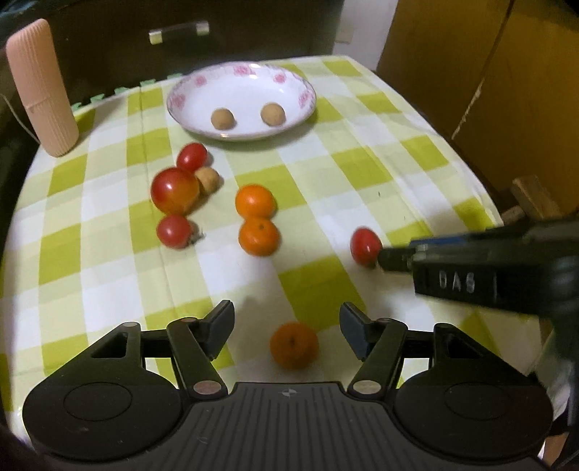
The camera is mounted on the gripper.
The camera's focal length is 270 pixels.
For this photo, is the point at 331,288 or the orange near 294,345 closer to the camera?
The orange near 294,345.
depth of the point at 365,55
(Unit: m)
0.814 m.
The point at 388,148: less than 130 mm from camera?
No.
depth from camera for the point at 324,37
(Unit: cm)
38.0 cm.
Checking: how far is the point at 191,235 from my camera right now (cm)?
21.3 cm.
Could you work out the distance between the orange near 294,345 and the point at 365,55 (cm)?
105.2 cm.
